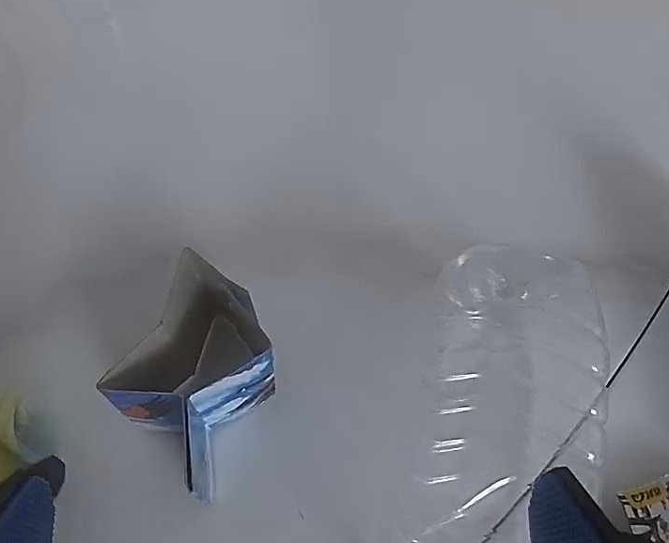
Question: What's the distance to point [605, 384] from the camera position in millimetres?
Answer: 215mm

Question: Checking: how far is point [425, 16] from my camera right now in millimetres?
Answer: 340mm

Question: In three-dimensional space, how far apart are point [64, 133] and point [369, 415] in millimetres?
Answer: 240mm

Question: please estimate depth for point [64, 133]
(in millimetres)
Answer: 310mm

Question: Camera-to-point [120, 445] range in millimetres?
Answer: 215mm

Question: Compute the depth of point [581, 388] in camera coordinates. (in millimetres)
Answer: 215mm

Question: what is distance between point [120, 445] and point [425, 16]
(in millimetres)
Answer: 300mm

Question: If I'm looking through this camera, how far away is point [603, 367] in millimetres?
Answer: 218mm

